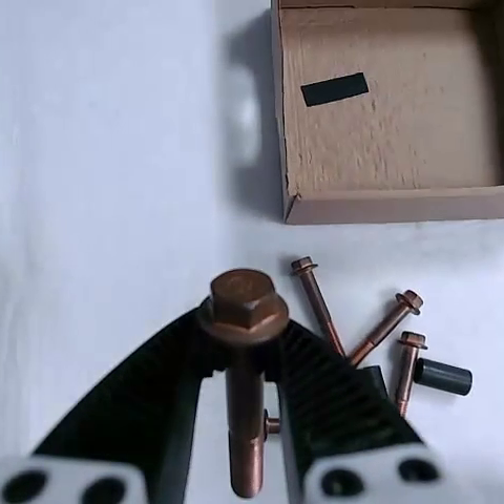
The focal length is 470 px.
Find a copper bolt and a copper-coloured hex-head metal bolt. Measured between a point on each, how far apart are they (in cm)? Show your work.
Copper bolt: pixel (413, 341), depth ≈ 32.0 cm
Copper-coloured hex-head metal bolt: pixel (411, 301), depth ≈ 32.4 cm
Offset across the image ≈ 2.6 cm
Depth offset = 32.4 - 32.0 = 0.4 cm
Straight-line distance = √(offset across the image² + depth offset²) = √(2.6² + 0.4²) = 2.6 cm
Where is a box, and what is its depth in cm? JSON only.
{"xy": [464, 128], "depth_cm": 37.7}
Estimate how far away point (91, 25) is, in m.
0.39
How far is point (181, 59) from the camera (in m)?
0.38
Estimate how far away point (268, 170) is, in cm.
36.3
